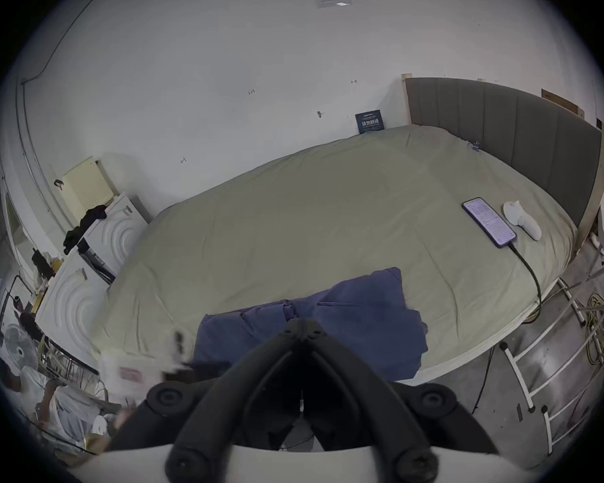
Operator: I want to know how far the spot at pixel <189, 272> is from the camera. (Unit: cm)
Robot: About 54.2 cm.
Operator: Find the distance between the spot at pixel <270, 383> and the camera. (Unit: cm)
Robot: Maybe 6.2 cm.
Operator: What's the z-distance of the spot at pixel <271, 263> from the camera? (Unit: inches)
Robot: Roughly 18.1 in.
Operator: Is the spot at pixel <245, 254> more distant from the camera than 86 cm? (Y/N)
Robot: N
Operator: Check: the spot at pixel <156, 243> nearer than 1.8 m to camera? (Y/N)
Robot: Y
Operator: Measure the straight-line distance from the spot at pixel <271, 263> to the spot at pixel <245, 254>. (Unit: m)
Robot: Around 0.100 m.
